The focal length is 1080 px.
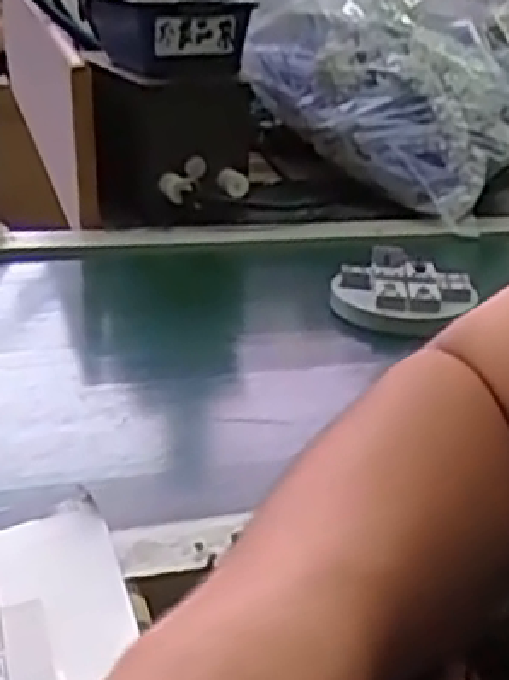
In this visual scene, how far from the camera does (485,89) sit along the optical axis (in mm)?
993

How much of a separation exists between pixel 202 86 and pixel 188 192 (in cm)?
10.6

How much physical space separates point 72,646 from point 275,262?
544mm

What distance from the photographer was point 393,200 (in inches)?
39.77

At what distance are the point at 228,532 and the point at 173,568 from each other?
0.036 meters

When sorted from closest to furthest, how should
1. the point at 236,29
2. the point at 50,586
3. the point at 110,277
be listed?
the point at 50,586, the point at 110,277, the point at 236,29

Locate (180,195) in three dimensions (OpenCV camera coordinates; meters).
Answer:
(-0.060, -0.119, 0.919)

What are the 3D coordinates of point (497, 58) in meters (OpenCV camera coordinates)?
(0.235, -0.271, 1.038)

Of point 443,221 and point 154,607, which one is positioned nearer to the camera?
point 154,607

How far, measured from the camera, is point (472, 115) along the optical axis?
3.208 feet

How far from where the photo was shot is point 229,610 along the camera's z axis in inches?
9.55

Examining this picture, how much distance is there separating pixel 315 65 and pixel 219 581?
0.813 meters

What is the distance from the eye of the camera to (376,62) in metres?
0.997

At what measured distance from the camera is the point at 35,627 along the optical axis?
417mm

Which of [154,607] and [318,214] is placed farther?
[318,214]

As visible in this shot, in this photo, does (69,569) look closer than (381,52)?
Yes

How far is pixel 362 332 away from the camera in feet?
2.474

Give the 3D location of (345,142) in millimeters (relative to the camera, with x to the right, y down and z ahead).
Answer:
(84, -179, 990)

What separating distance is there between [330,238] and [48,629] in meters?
0.574

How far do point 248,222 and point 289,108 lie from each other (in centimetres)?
17.1

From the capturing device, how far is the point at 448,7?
42.06 inches

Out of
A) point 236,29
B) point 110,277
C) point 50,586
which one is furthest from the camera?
point 236,29

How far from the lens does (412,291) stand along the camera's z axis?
0.757m
